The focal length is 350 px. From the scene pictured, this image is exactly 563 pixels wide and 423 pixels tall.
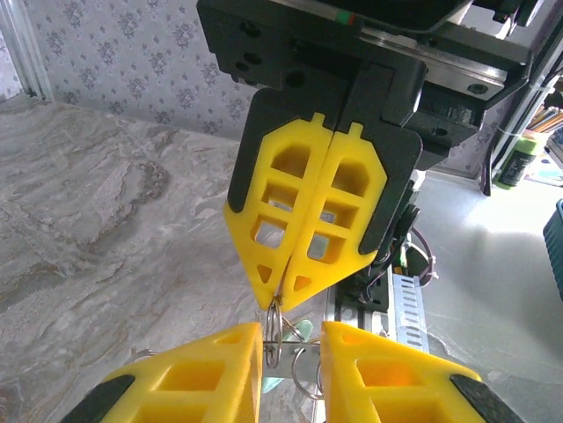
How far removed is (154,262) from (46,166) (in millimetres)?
291

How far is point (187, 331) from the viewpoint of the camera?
0.39 m

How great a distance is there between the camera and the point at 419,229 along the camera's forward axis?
584mm

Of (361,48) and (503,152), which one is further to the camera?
(503,152)

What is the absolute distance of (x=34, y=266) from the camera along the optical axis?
42.5 cm

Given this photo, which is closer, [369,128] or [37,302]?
[369,128]

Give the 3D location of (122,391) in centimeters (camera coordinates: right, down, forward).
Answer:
(-2.9, 3.1, 6.0)

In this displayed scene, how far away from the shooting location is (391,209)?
108 millimetres

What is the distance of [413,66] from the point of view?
0.332ft

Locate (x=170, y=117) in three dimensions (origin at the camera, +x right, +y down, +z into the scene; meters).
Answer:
(-0.270, -0.221, 0.805)

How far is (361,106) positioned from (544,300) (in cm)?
55.8

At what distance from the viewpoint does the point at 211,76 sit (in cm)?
72.5

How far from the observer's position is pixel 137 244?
47.5 centimetres

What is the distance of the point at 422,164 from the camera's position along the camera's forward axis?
155 millimetres

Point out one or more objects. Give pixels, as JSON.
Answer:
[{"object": "keyring", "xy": [274, 334]}]

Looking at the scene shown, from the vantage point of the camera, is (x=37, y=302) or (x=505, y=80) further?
(x=37, y=302)

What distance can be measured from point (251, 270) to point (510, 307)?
0.51 meters

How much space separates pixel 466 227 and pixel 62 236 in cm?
63.9
